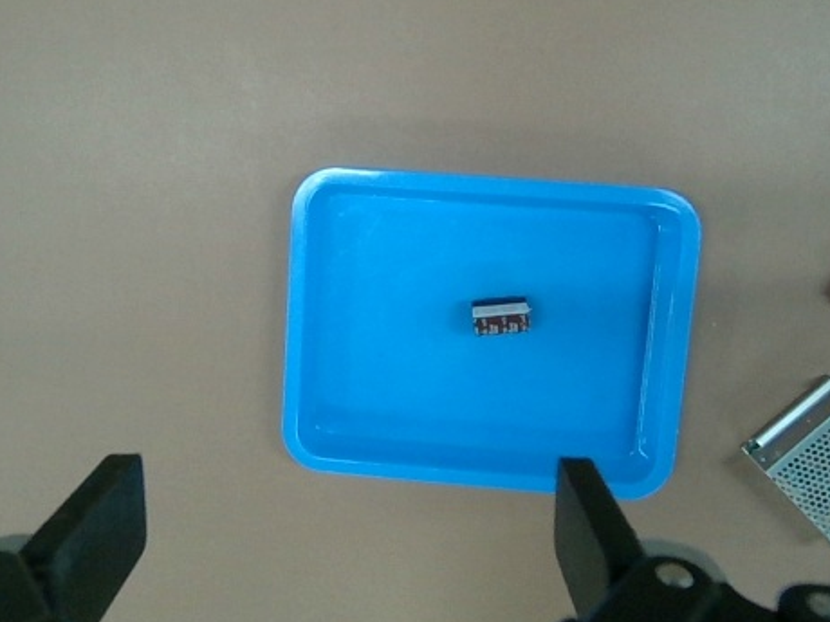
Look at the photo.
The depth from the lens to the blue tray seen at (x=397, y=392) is 24.4 in.
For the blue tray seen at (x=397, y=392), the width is 13.0 in.
